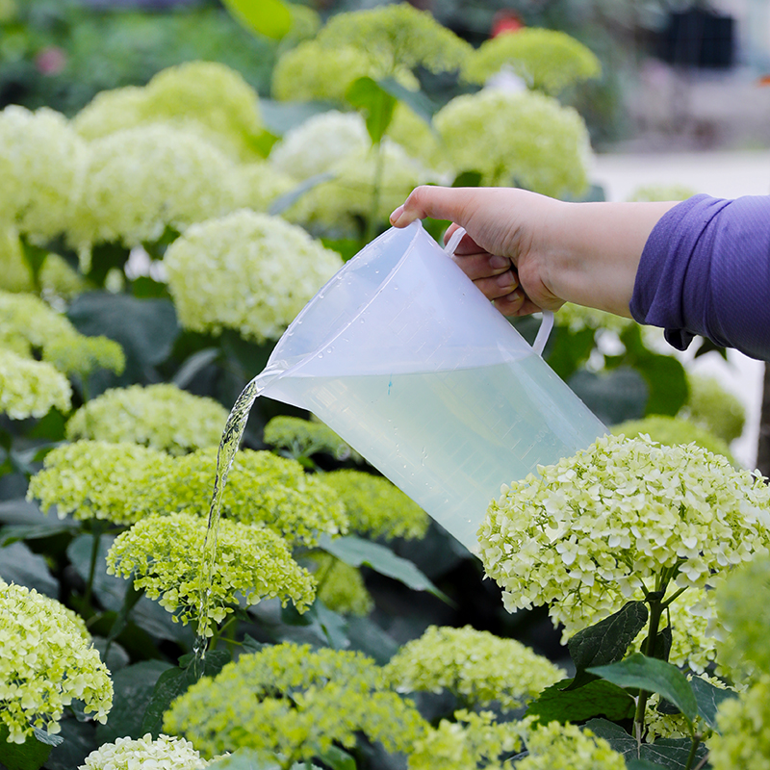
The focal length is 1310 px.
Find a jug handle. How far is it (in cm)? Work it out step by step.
Location: (546, 313)
Opposite edges: (451, 234), (548, 337)
Size in pixels = sqrt((548 - 451)**2 + (337 - 234)**2) = 141 px
Real size ~ 9.5 cm
Depth = focal length * real size / size in pixels = 1310 * 9.5 / 141 = 88.3 cm
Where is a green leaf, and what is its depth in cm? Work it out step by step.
Location: (379, 562)
Opposite edges: (321, 536), (450, 600)
Size in pixels = sqrt((450 - 321)**2 + (600 - 536)**2) = 144 px
Real size ~ 11.2 cm
Depth = focal length * real size / size in pixels = 1310 * 11.2 / 144 = 101.9 cm
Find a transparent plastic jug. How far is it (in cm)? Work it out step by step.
Location: (428, 380)
Opposite edges: (319, 294), (547, 464)
Size in pixels = sqrt((547 - 319)**2 + (464 - 294)**2) = 284 px
Real size ~ 18.6 cm
Depth = focal length * real size / size in pixels = 1310 * 18.6 / 284 = 85.8 cm
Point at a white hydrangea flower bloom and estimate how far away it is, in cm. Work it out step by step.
Location: (246, 273)
Opposite edges: (169, 281), (341, 264)
Size in pixels = sqrt((341 - 169)**2 + (281 - 264)**2) = 173 px
Real size ~ 15.1 cm
Depth = focal length * real size / size in pixels = 1310 * 15.1 / 173 = 114.3 cm
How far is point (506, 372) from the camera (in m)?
0.873
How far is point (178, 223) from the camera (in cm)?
137.0
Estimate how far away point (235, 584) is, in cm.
78.6
